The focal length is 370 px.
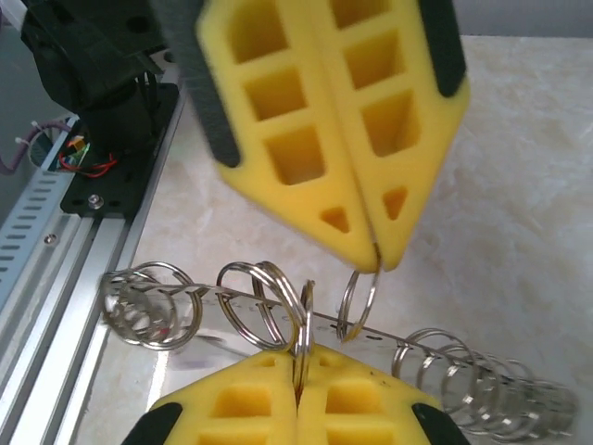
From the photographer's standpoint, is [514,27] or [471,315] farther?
[514,27]

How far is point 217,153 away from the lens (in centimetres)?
6.9

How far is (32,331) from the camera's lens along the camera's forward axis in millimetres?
277

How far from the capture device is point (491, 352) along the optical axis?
272mm

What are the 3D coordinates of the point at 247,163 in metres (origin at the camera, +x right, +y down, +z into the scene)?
(-0.009, -0.012, 0.070)

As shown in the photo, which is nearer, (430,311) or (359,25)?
(359,25)

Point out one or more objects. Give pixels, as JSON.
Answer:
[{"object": "floppy silver metal keyring", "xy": [269, 301]}]

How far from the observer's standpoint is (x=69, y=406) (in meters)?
0.25

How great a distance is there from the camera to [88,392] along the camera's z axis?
0.25 meters

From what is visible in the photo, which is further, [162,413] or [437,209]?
[437,209]

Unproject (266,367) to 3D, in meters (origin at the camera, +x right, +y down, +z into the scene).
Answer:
(-0.007, 0.030, 0.078)

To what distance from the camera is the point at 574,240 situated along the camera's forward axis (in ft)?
1.08

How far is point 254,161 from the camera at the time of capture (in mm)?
69

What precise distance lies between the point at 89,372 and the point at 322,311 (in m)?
0.18

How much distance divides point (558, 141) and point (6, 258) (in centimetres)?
56.9

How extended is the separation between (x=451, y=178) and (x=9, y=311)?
0.41 meters

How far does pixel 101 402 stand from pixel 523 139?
0.48 m

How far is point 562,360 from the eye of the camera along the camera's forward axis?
0.883ft
